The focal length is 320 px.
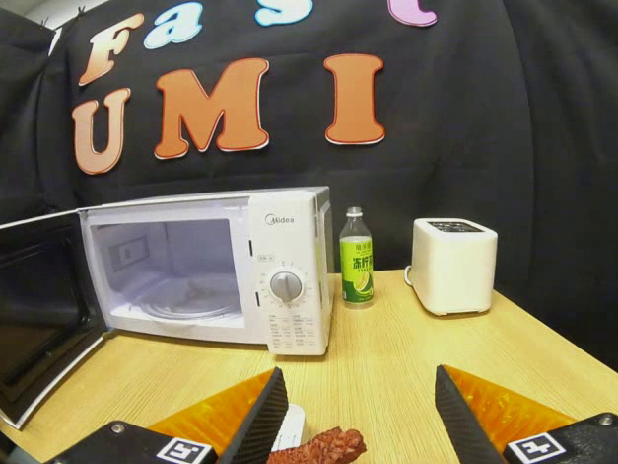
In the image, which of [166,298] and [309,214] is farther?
[166,298]

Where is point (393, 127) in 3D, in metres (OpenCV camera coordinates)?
(0.207, -0.300, 0.731)

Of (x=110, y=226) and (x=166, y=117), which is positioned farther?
(x=166, y=117)

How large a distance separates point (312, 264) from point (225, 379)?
209 millimetres

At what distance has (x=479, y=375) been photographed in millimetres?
302

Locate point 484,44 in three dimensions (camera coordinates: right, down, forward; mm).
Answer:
(481, -628, 649)

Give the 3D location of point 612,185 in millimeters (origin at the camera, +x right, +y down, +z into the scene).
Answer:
(729, -136, 484)

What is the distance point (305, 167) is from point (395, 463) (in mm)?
713

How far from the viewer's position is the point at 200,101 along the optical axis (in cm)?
76.3

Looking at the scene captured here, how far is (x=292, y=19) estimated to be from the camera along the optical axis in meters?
0.704

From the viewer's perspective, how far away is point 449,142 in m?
0.719

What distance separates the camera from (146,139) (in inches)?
31.45

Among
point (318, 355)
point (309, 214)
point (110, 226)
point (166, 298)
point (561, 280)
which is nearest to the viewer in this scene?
point (309, 214)

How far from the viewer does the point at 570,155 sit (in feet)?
1.920

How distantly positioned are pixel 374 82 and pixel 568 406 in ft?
2.772

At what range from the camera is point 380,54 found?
699mm

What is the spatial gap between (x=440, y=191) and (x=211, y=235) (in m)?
0.562

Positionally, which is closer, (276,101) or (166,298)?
(166,298)

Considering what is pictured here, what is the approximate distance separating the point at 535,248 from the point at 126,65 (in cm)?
143.0

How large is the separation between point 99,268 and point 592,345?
45.28 inches

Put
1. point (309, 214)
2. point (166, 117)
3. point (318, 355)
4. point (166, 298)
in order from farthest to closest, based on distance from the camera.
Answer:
point (166, 117), point (166, 298), point (318, 355), point (309, 214)

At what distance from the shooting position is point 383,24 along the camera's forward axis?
0.679 metres

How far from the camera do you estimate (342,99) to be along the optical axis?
73.2cm
